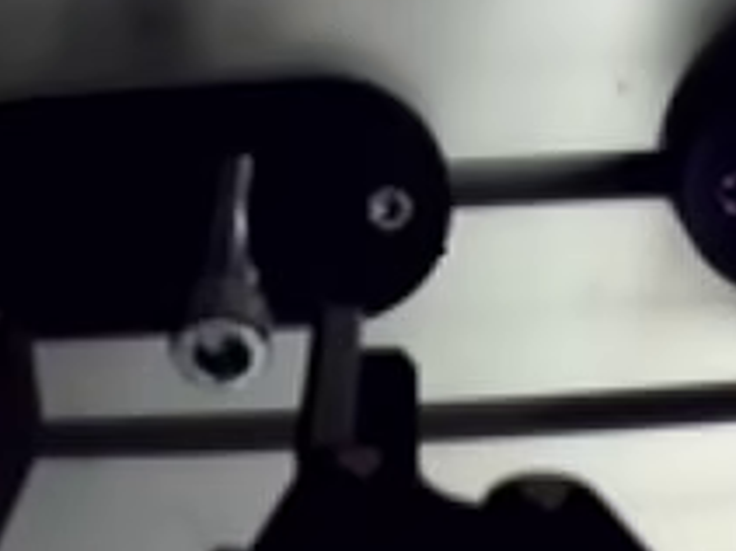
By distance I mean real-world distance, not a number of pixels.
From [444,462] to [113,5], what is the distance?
4.44 inches

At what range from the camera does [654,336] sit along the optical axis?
260 mm

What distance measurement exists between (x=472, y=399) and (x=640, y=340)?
0.036 metres

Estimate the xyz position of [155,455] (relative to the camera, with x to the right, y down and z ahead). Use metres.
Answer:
(-0.044, 0.037, 0.272)

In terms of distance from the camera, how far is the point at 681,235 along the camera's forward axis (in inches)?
9.89

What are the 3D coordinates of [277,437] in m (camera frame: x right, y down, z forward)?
(-0.019, 0.033, 0.275)

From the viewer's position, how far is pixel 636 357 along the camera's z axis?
0.261m

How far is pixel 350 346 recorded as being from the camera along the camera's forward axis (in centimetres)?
16.4

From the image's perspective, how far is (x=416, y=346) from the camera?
0.858 ft

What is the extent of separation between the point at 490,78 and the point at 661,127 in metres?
0.033

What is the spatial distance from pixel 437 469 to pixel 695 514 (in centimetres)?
5.7

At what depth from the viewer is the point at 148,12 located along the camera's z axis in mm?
236

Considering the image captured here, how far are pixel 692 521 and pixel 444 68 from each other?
112 millimetres

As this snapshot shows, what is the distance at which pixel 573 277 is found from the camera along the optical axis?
0.838ft

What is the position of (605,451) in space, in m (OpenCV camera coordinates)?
(0.049, 0.036, 0.271)

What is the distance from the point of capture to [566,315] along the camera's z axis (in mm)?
258

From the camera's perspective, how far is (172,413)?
0.892ft

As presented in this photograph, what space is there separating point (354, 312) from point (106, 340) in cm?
10.3
